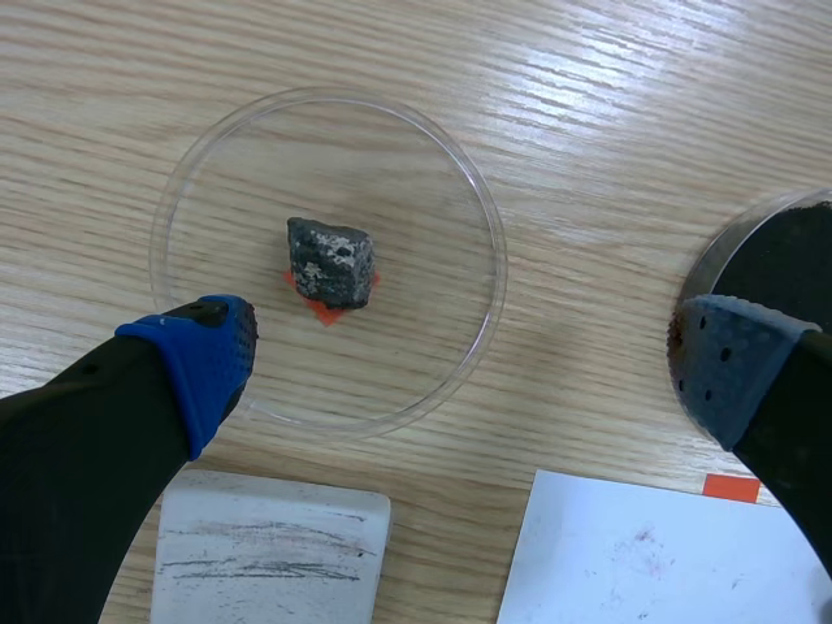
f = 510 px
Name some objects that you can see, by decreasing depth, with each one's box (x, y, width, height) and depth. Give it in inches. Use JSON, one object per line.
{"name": "orange tape piece", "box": [702, 473, 58, 30], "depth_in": 6.6}
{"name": "white paper card", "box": [498, 471, 334, 153], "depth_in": 6.6}
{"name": "round container", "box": [668, 188, 164, 234], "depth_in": 6.0}
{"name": "orange tape piece", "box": [283, 270, 98, 56], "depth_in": 5.7}
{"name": "round container", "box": [150, 88, 356, 351], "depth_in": 5.6}
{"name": "dark gray rock", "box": [287, 217, 87, 92], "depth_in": 4.7}

